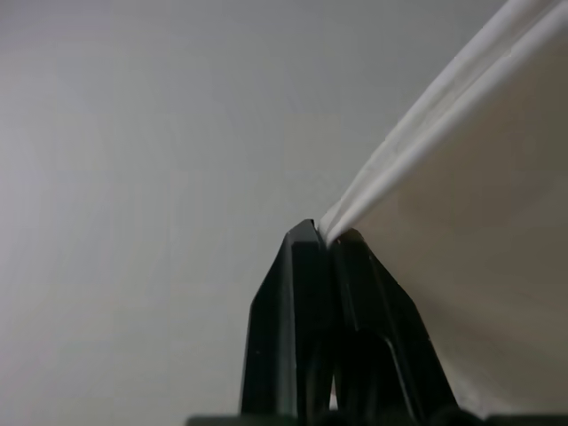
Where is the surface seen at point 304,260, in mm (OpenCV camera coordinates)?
(5, 10, 76)

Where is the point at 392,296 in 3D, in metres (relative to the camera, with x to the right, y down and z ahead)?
(0.021, 0.015, 0.066)

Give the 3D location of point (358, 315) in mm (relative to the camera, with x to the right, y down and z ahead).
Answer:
(14, 18, 64)

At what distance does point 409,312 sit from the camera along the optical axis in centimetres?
6.4

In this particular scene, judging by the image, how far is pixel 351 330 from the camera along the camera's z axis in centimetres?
6.5

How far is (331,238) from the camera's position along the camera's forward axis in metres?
0.08

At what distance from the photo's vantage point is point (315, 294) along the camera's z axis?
0.230 feet

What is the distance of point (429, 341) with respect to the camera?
63mm

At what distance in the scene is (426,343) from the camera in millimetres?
62

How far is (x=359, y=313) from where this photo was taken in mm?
64

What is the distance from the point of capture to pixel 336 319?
68mm

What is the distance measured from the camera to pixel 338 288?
7.1cm
